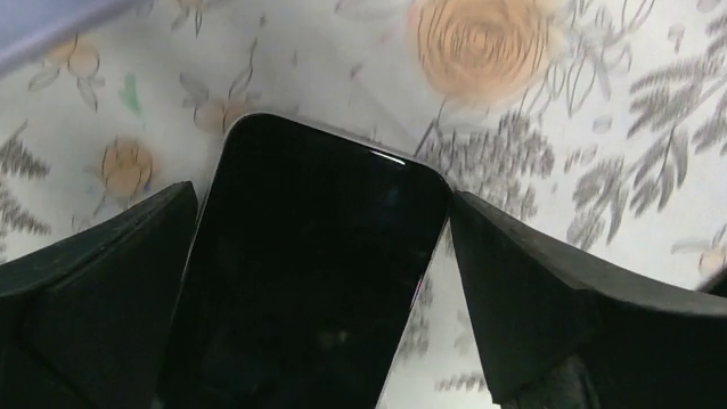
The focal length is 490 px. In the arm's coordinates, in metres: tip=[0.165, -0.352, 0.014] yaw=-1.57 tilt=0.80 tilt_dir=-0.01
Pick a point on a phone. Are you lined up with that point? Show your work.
Phone: at (324, 215)
Spot straight below the gripper: (321, 201)
Gap right in the image ~ 0.001 m
Gap up in the image ~ -0.005 m
Image right, in the arm's axes = (cos(yaw), sin(yaw)) = (cos(-1.57), sin(-1.57)) = (0.001, -1.000)
Image up, in the arm's axes = (-sin(yaw), cos(yaw)) = (1.000, 0.001)
Move = gap right * image right + gap up * image up = 0.001 * (0.001, -1.000) + (-0.005) * (1.000, 0.001) = (-0.005, -0.001) m
New position = tip + move = (0.165, -0.352) + (-0.005, -0.001) = (0.160, -0.353) m
Length of the move = sqrt((-0.005)**2 + (-0.001)**2) = 0.005 m
Lined up (within 0.02 m)? 0.005 < 0.02, so yes
